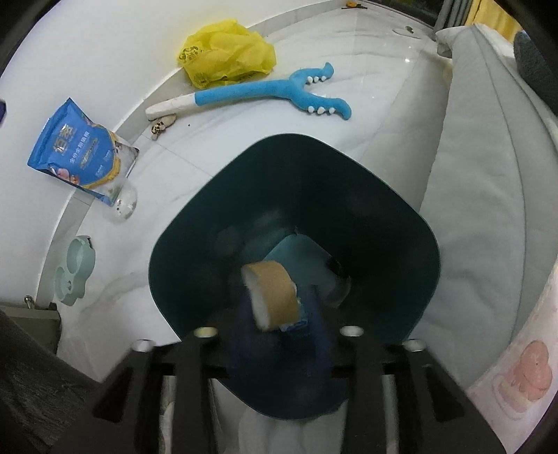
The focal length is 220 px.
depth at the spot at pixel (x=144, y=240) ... 50 cm
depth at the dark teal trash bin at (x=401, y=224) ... 18 cm
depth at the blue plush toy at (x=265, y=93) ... 54 cm
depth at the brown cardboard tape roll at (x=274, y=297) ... 11 cm
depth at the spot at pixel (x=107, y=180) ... 48 cm
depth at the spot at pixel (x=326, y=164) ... 21 cm
